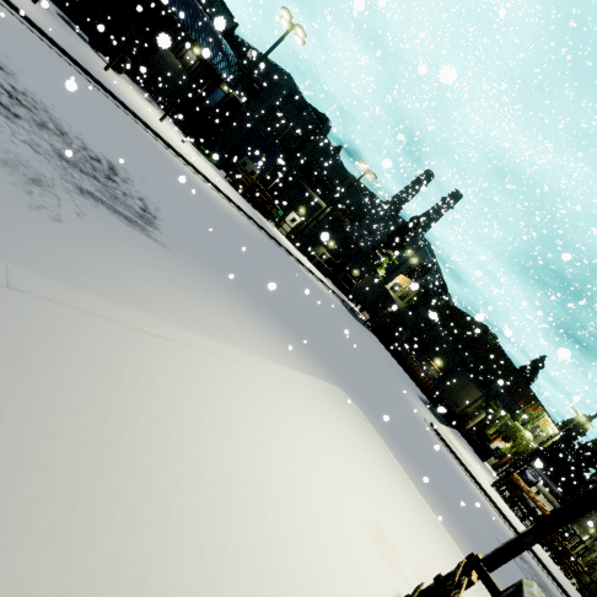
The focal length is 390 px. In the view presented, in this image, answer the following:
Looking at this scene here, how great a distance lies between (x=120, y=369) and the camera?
13.6 ft

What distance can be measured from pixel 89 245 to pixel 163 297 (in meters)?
1.55

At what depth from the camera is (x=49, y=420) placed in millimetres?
3012

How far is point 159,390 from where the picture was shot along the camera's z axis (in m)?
4.46

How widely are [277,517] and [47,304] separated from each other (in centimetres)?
352

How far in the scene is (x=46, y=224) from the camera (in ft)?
17.7

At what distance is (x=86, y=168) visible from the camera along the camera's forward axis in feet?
27.1

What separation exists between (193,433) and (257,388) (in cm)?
243

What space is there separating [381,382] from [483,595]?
1321 centimetres

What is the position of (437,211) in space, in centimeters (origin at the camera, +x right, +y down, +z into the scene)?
(2686, -1702, 7858)

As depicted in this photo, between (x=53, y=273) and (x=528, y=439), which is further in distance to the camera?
(x=528, y=439)

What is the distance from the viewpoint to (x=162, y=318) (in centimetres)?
618

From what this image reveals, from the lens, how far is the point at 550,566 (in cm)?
2251

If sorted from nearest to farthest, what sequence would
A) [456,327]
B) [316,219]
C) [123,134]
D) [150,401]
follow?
[150,401] < [123,134] < [316,219] < [456,327]

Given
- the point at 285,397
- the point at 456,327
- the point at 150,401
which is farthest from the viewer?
the point at 456,327

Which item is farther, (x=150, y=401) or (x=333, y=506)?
(x=333, y=506)

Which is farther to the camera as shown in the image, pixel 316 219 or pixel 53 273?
pixel 316 219

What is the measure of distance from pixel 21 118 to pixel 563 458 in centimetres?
9252

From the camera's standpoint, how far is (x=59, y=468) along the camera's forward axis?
2.80 metres

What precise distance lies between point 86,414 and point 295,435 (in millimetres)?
4124

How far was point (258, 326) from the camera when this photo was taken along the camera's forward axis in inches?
417

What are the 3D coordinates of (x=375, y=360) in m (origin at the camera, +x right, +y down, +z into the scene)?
(5.14, 4.21, 27.61)

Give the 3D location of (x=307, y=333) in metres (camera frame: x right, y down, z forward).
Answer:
(0.30, 1.33, 15.32)
